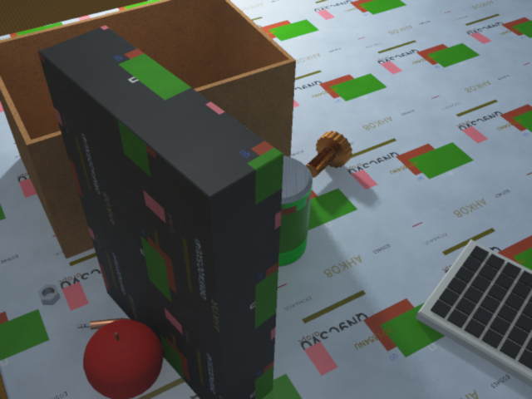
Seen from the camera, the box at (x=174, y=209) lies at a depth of 396 mm.
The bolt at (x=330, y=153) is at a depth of 784 mm.
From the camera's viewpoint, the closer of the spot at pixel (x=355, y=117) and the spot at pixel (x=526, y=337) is the spot at pixel (x=526, y=337).
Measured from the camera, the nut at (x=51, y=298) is 646 mm away.
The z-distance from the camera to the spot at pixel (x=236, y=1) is 1128 mm.
